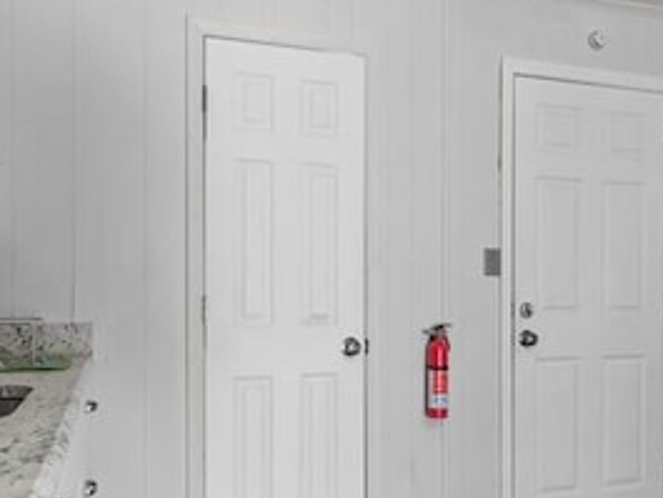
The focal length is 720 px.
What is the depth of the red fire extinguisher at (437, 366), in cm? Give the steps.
Opposite edges: (437, 324), (437, 420)
Actual size ≈ 38.4 cm
Apparent size = 420 - 324 = 96 px
Depth = focal length * actual size / apparent size = 720 * 38.4 / 96 = 288.0 cm
